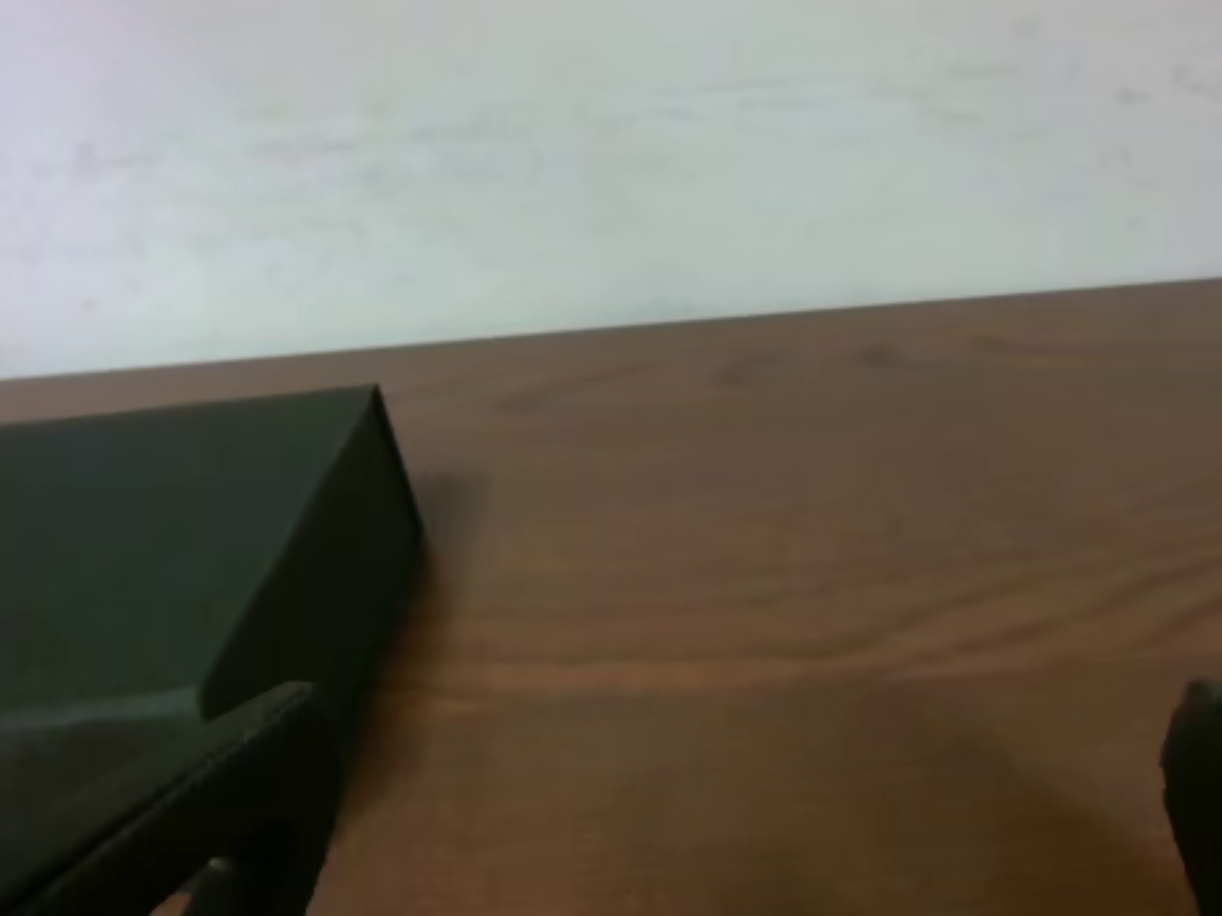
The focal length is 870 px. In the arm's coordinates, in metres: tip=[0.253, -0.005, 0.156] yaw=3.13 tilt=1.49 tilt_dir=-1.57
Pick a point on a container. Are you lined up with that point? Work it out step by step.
Container: at (137, 571)
Where the gripper would land if lowered straight down: below the picture
Error right in the picture ≈ -0.201 m
Error up in the picture ≈ 0.147 m
Picture right, in the arm's axes = (cos(yaw), sin(yaw)) = (cos(3.13), sin(3.13)) = (-1.000, 0.012)
Picture up, in the arm's axes = (-sin(yaw), cos(yaw)) = (-0.012, -1.000)
Move = error right × picture right + error up × picture up = -0.201 × (-1.000, 0.012) + 0.147 × (-0.012, -1.000) = (0.199, -0.149) m
New position = tip + move = (0.253, -0.005) + (0.199, -0.149) = (0.452, -0.154) m
Distance to move = √(0.199² + (-0.149)²) = 0.249 m
Lined up (within 0.02 m)? 0.249 ≥ 0.02, so no
